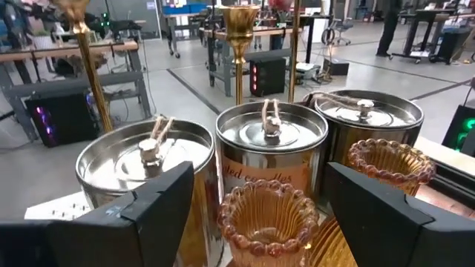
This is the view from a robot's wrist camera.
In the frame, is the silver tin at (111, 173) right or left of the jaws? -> Left
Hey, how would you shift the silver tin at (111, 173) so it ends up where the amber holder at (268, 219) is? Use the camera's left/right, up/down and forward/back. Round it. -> 0.08 m to the right; 0.02 m down; 0.02 m back
